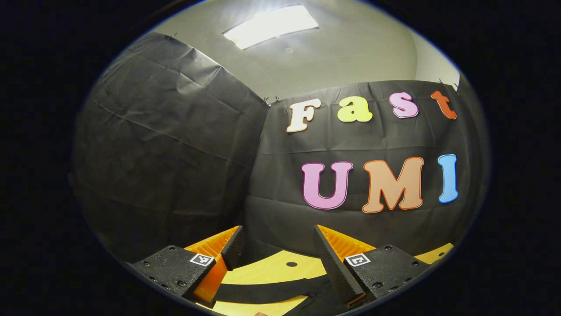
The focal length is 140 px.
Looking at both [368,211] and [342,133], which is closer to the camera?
[368,211]

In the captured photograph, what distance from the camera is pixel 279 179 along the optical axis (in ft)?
2.761

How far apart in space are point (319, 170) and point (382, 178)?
34.4 centimetres

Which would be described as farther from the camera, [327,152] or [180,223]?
[327,152]

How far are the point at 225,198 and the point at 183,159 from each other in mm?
375

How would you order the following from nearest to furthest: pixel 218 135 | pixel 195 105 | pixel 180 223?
pixel 180 223
pixel 195 105
pixel 218 135

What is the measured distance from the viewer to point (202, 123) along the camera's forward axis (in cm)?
65.1

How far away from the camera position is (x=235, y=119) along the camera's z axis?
873 mm

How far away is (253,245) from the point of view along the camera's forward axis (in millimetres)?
749

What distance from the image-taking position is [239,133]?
912 millimetres

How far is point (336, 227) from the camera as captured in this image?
22.31 inches

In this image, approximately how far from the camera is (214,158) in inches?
28.75

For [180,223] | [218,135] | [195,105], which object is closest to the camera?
[180,223]

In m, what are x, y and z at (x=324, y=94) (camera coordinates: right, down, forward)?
(0.319, -0.533, 0.865)

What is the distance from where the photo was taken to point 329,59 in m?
0.616

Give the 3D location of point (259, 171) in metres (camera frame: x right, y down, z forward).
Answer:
(-0.143, 0.098, 0.950)

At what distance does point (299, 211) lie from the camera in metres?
0.700

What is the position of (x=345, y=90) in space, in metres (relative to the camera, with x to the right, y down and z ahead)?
(0.449, -0.543, 0.776)

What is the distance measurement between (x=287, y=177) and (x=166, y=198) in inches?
26.52

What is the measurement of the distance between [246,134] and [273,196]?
53.1cm

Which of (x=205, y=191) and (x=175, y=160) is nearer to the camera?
(x=175, y=160)

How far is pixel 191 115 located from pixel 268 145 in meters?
0.580

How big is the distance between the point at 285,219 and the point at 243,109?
2.915ft
